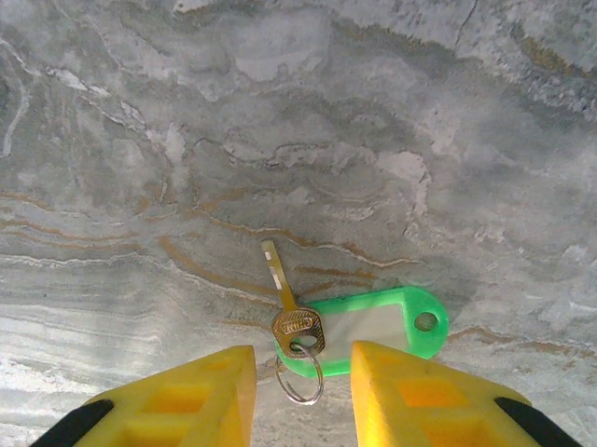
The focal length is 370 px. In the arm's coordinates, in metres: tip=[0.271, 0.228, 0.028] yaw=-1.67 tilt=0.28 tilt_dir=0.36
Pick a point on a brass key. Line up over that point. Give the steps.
Brass key: at (297, 321)
Spot straight below the gripper: (307, 343)
Offset right in the image ≈ -0.003 m
Offset up in the image ≈ 0.007 m
Image right, in the arm's axes = (cos(yaw), sin(yaw)) = (cos(-1.67), sin(-1.67)) = (-0.099, -0.995)
Image up, in the arm's axes = (-sin(yaw), cos(yaw)) = (0.995, -0.099)
Move = offset right * image right + offset up * image up = -0.003 * (-0.099, -0.995) + 0.007 * (0.995, -0.099) = (0.007, 0.002) m
Target = tip + move = (0.271, 0.228) + (0.007, 0.002) = (0.278, 0.230) m
Length of the move = sqrt(0.007^2 + 0.002^2) = 0.007 m
Lined up to begin with (within 0.02 m)? 0.007 < 0.02, so yes
